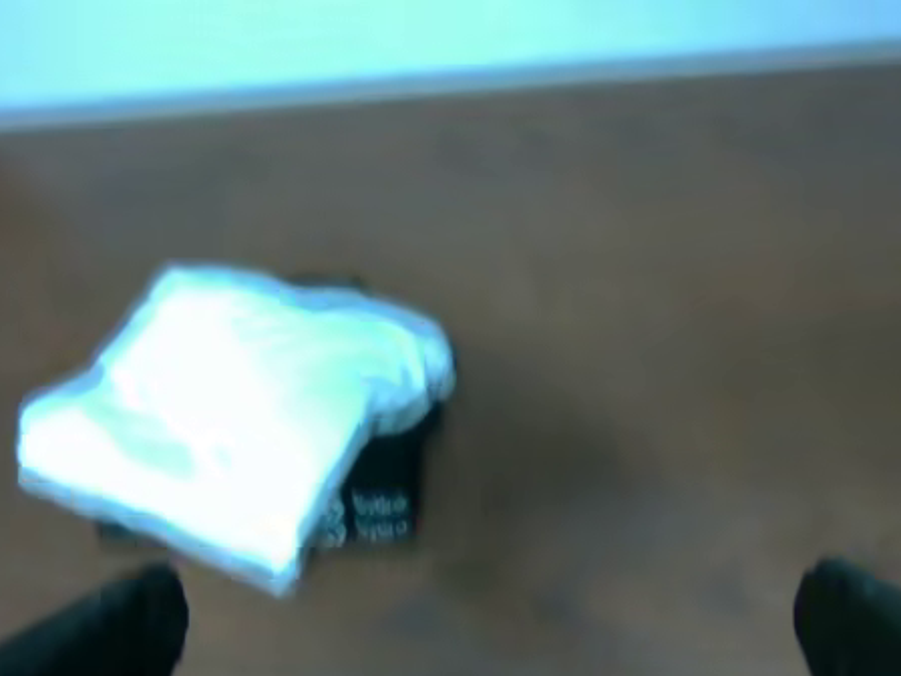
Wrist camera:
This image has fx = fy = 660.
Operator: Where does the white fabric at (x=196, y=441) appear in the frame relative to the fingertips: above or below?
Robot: Above
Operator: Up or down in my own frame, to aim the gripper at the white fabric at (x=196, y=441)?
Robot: Down
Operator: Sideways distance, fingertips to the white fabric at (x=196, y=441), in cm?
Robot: Left 19.0 cm
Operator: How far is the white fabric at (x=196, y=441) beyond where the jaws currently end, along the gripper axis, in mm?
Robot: 280 mm
